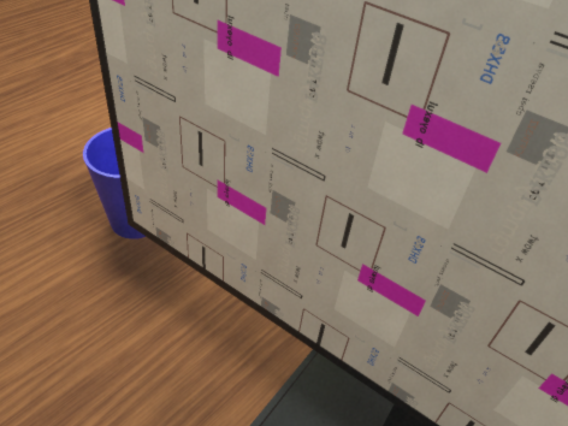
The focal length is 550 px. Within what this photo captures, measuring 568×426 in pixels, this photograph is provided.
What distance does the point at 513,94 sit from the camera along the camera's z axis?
0.663 feet

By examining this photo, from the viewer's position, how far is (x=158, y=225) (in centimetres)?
42.5

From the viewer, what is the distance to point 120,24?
1.027 feet

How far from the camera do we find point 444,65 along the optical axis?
0.694ft

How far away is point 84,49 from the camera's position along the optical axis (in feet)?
2.78

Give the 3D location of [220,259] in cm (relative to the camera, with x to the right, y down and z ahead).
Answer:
(-4.6, 3.4, 39.6)

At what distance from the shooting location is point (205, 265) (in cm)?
41.5

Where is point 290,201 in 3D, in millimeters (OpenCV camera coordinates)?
(4, -6, 312)

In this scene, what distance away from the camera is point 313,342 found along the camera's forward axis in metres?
0.39

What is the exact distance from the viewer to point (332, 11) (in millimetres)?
227

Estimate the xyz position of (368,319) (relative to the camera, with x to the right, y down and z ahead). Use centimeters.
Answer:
(5.1, 6.4, 33.0)

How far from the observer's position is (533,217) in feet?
0.74

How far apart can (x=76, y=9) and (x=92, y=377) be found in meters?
0.70

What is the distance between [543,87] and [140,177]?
0.28m
